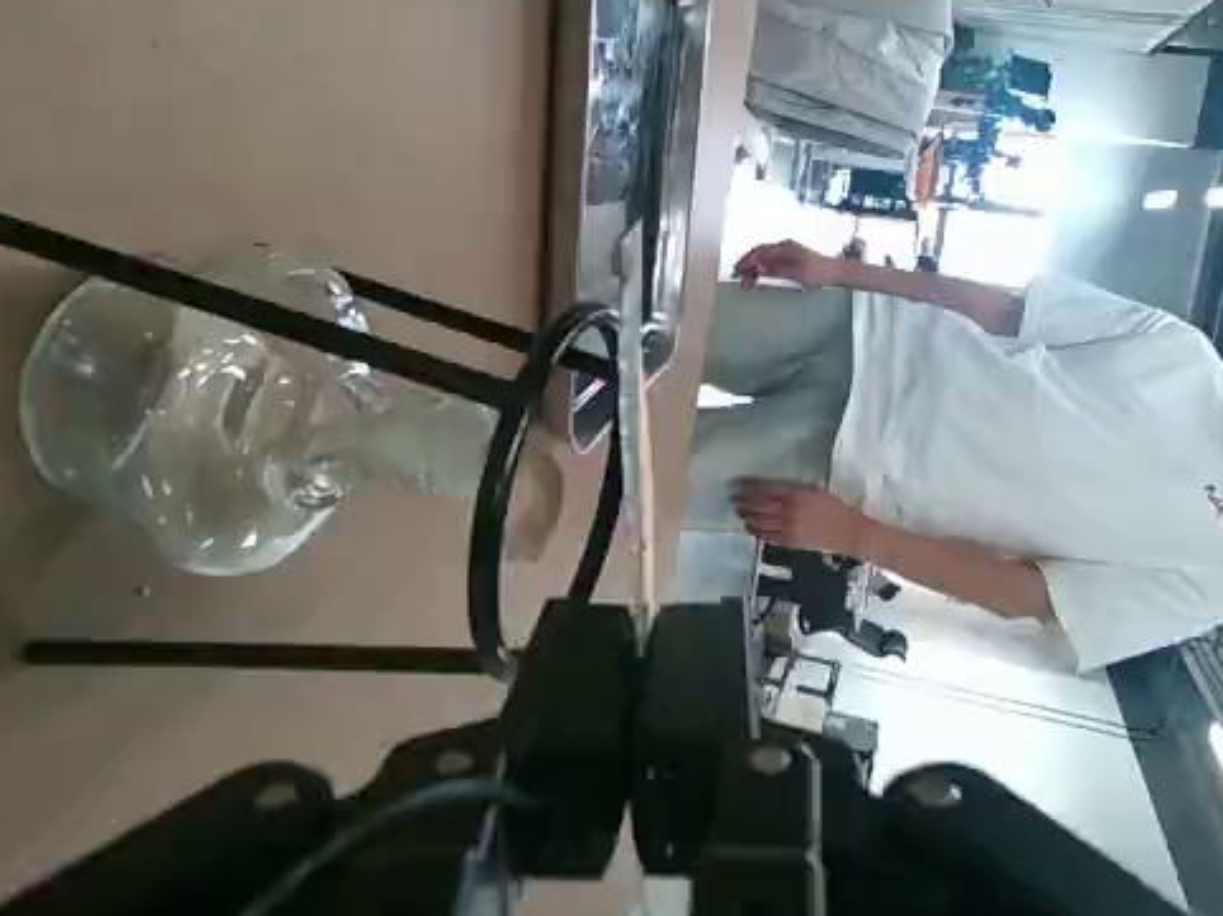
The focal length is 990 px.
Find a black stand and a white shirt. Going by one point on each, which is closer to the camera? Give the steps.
Black stand: pixel (516, 397), depth ≈ 17.7 cm
White shirt: pixel (1074, 445), depth ≈ 115.2 cm
Compare the depths: 17.7 < 115.2
Closer: black stand
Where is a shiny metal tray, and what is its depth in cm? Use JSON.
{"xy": [635, 3], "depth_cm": 56.0}
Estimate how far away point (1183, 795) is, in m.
5.086
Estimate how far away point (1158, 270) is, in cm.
566.0
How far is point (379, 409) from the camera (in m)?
0.218
